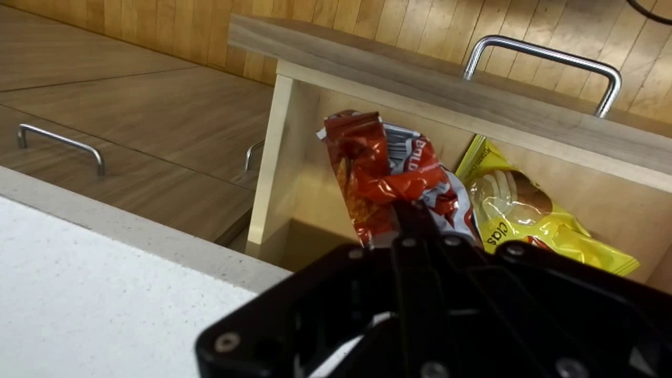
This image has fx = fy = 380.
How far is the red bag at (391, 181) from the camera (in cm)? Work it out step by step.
Real size ≈ 4.7 cm
Edges: (344, 200), (439, 162)
Size in pixels = √((439 - 344)² + (200 - 162)²) = 102 px
Distance = focal length · real size / size in pixels = 380 · 4.7 / 102 = 17.5 cm
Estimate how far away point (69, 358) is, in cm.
33.8
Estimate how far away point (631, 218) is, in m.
0.351
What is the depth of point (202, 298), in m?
0.277
